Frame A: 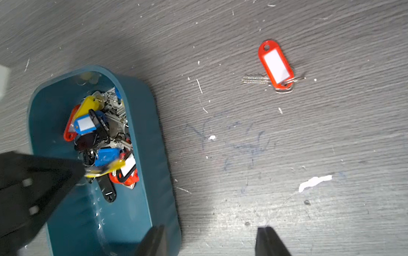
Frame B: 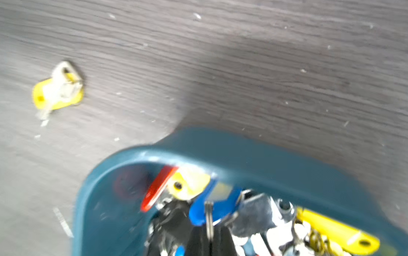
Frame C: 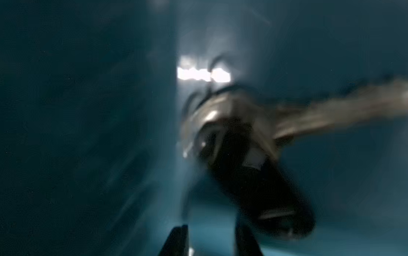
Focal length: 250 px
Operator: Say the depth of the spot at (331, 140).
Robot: Approximately 62mm
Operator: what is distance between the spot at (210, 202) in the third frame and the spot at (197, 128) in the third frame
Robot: Approximately 32mm
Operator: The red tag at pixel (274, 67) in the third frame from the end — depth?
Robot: Approximately 236mm
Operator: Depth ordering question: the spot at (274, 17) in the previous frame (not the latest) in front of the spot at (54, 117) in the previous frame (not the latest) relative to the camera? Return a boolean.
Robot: True
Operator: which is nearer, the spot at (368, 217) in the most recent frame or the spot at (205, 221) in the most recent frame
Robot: The spot at (368, 217) in the most recent frame
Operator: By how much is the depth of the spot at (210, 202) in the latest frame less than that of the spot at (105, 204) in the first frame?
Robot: 279mm
